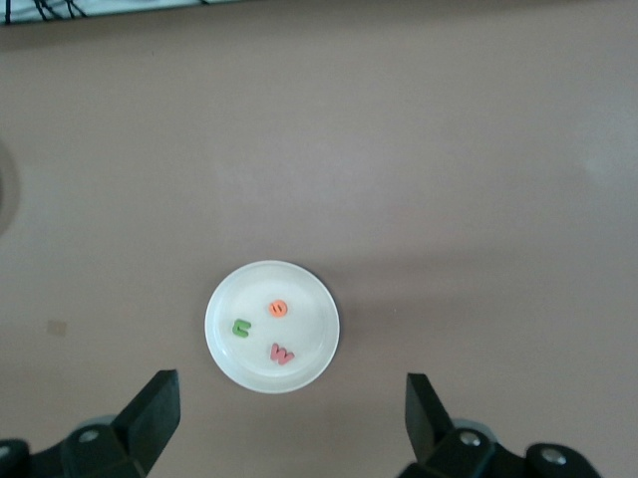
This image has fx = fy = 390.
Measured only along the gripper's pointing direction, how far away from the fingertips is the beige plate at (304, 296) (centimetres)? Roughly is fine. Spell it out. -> forty-one centimetres
